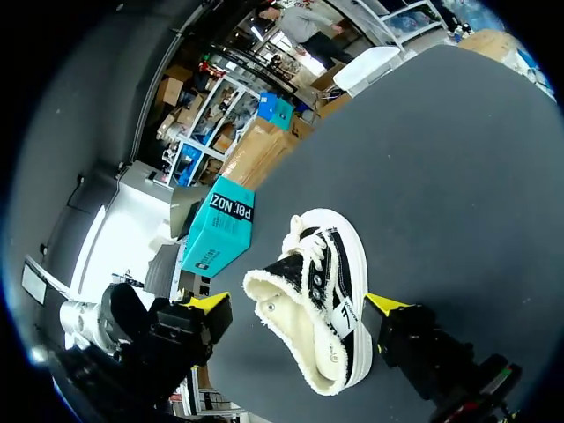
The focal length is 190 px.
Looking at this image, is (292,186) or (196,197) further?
(196,197)

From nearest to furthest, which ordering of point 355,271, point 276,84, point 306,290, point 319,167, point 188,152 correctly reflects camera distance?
point 306,290 < point 355,271 < point 319,167 < point 276,84 < point 188,152

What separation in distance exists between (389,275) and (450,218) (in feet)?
0.337

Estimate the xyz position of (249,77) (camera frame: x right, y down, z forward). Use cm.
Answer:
(-63.9, -214.0, 200.1)

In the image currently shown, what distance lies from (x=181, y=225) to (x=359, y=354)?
10.362 ft

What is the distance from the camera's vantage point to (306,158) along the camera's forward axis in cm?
46.9

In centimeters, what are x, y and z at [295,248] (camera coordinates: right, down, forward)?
(0.2, 2.8, 21.5)

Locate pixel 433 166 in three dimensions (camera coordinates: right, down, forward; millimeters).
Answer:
(190, -80, 191)

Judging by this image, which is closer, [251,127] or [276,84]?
[251,127]

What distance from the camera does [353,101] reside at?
1.310 feet

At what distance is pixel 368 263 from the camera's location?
227mm

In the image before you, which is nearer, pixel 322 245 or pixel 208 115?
pixel 322 245

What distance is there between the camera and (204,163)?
118.03 inches

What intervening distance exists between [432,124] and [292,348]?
0.383m

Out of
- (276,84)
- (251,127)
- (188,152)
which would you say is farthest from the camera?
(188,152)

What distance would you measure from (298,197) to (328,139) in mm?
168

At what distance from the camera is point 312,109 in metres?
2.133

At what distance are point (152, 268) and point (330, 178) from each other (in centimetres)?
323.5

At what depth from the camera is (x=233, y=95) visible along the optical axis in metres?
2.098

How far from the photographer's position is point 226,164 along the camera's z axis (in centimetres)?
99.6

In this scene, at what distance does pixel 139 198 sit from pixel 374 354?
439.1 centimetres

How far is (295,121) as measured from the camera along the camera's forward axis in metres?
1.467

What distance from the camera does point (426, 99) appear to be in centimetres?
21.6
